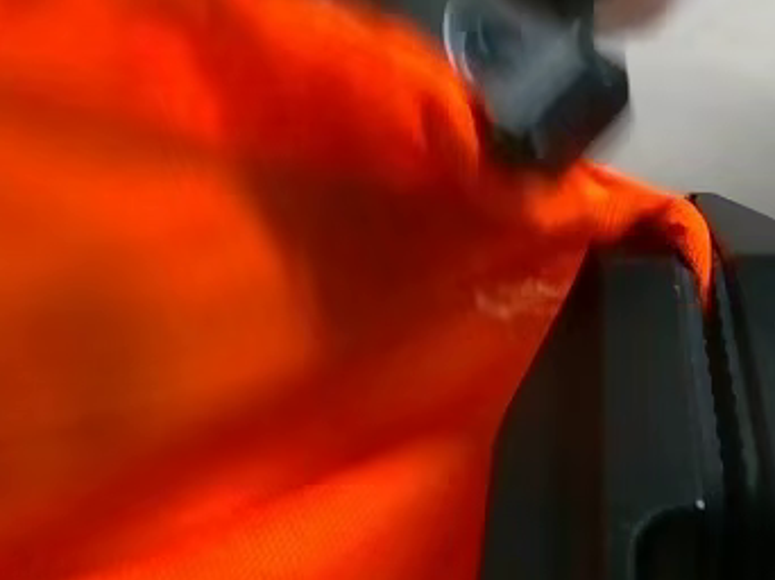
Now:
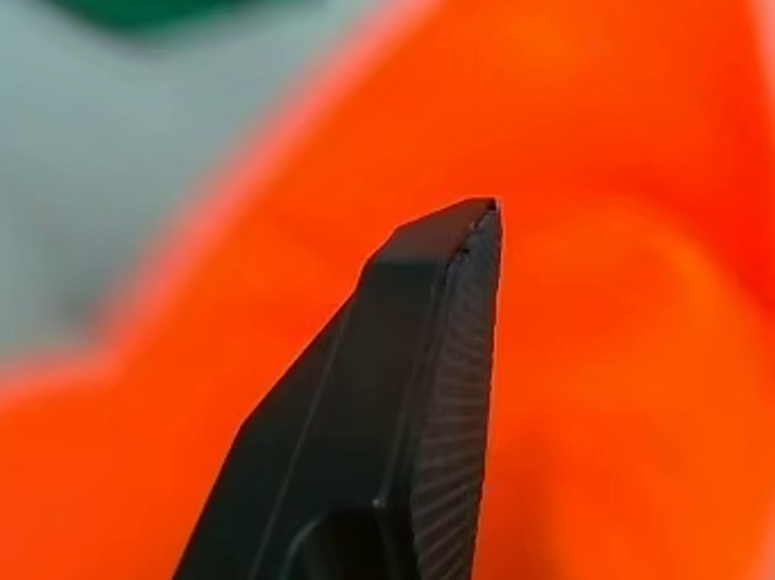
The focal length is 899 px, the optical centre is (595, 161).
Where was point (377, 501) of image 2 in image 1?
on the gripper
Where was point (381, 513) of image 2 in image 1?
on the gripper
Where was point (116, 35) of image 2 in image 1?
out of view
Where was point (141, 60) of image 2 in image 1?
out of view
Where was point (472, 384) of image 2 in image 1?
on the gripper
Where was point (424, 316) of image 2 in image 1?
on the gripper
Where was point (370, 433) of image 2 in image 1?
on the gripper
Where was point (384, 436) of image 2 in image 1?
on the gripper
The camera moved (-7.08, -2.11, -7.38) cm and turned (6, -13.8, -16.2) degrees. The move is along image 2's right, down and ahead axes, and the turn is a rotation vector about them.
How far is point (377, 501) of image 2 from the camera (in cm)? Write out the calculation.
Same point in image 1: it moves with the camera, so can't triangulate
Estimated depth: about 5.8 cm
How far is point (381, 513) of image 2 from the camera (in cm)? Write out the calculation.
Same point in image 1: it moves with the camera, so can't triangulate
Estimated depth: about 5.8 cm
